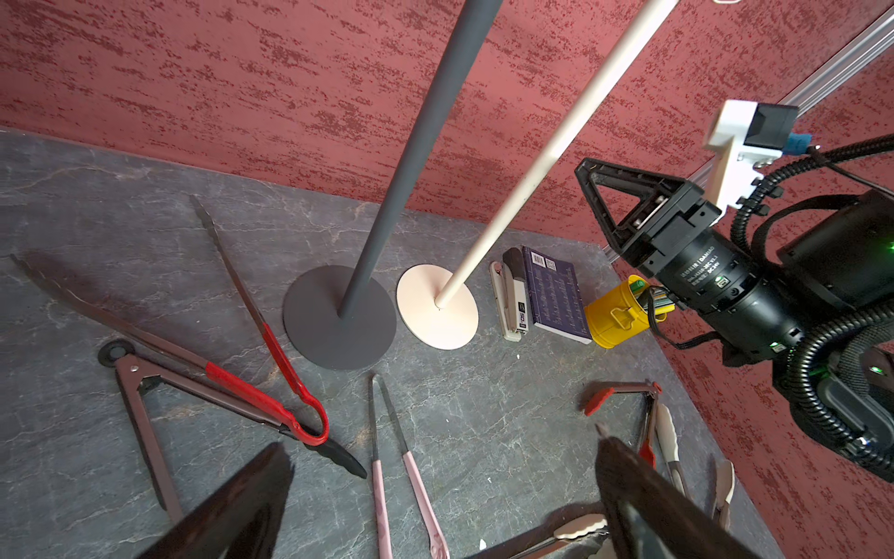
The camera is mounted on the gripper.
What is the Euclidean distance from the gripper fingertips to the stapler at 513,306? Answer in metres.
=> 0.436 metres
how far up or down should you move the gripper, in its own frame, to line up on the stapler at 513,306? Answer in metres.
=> 0.185 metres down
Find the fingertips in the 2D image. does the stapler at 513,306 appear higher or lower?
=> higher
